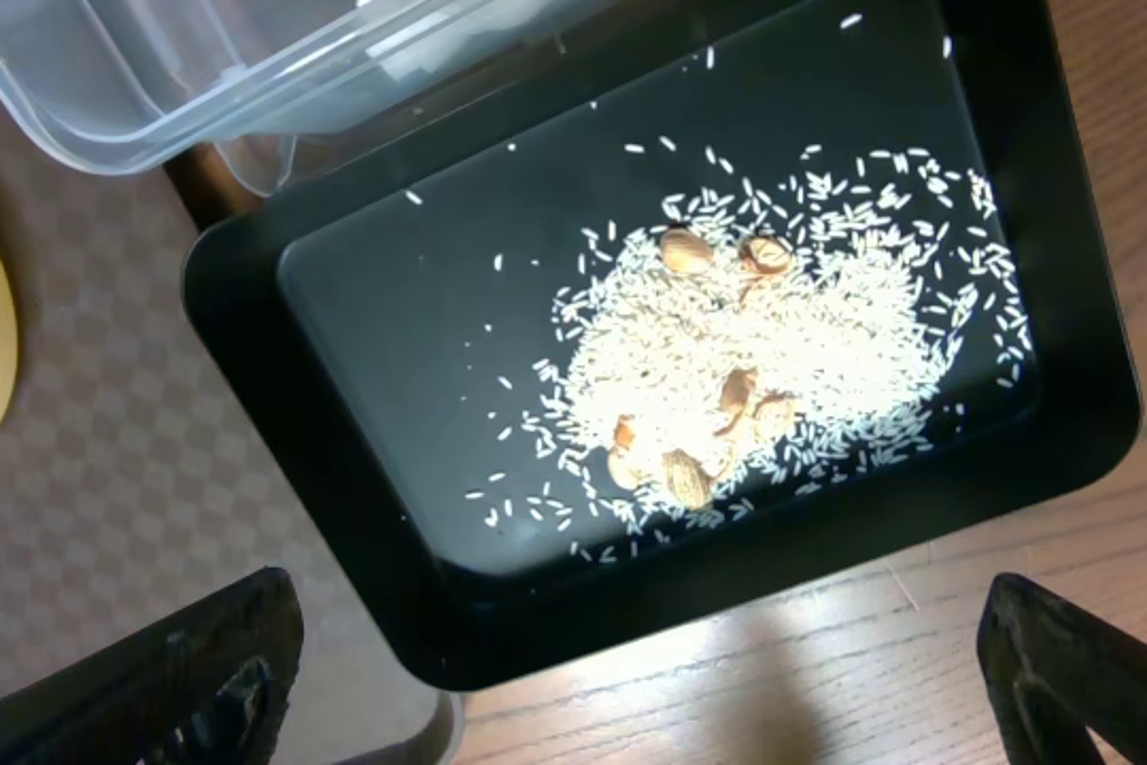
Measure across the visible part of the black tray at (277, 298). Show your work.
Real size ~ 26.8 cm
Opposite edges: (271, 448), (1083, 171)
Apparent size = sqrt((1083 - 271)**2 + (448 - 171)**2) = 858 px
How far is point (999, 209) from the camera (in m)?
0.236
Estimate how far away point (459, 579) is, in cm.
29.0
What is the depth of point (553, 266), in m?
0.248
